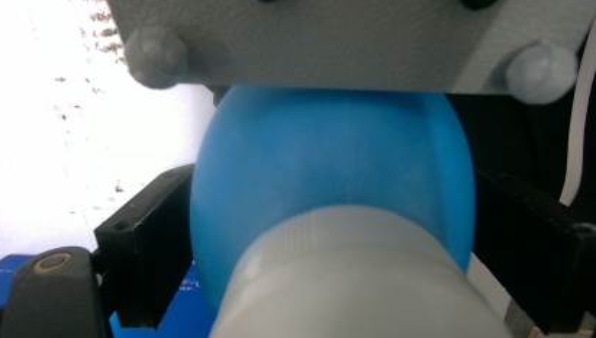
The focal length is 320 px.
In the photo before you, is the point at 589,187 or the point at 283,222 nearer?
the point at 283,222

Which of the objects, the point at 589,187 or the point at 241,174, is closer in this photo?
the point at 241,174

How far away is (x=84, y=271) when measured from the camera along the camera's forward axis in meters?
0.062

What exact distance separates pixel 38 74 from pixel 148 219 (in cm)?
27.4

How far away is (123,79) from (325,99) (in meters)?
0.248

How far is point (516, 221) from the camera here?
7.8cm

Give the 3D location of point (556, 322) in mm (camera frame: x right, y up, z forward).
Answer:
(59, -35, 70)

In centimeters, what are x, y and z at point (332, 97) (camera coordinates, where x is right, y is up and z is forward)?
(0.7, 1.5, 6.8)

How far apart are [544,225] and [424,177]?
30 millimetres

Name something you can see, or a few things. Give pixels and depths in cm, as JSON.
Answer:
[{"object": "pale grey cap", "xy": [356, 279], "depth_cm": 4.6}, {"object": "blue bottle", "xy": [334, 176], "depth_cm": 6.6}]

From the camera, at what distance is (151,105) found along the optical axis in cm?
26.4

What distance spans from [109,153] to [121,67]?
0.253 feet

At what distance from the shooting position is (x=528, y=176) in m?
0.367

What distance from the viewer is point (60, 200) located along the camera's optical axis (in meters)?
0.301

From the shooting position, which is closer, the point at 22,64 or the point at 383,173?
the point at 383,173

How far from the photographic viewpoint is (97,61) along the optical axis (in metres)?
0.254

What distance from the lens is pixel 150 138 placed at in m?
0.274

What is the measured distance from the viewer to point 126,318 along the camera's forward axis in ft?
0.254
